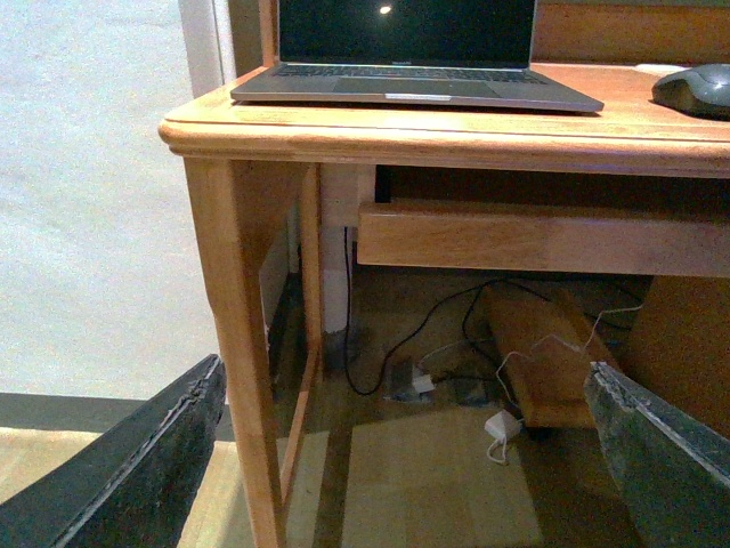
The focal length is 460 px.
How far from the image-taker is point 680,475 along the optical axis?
0.075m

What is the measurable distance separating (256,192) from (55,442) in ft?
2.897

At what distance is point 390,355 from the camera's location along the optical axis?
1.267m

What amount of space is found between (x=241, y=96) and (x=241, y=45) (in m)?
0.351

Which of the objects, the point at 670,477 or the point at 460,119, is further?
the point at 460,119

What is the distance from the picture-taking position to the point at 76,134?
24.30 inches

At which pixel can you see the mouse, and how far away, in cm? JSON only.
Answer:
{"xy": [696, 89], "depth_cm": 37.0}

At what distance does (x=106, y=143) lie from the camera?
2.046 ft

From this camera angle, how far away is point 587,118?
0.352 m

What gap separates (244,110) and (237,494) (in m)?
0.740

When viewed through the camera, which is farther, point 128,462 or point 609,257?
point 609,257

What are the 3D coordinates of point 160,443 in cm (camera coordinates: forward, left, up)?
(7.4, 3.3, -2.6)

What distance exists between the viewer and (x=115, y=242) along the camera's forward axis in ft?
2.316

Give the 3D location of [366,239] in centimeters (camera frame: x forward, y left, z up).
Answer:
(35.7, -0.2, 3.2)

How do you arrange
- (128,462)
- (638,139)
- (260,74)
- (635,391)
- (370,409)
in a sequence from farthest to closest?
(370,409) > (260,74) > (638,139) > (635,391) > (128,462)

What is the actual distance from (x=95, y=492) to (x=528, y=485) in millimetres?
1039

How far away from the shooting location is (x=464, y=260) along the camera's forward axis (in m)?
0.365

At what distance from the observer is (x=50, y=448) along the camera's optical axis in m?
0.938
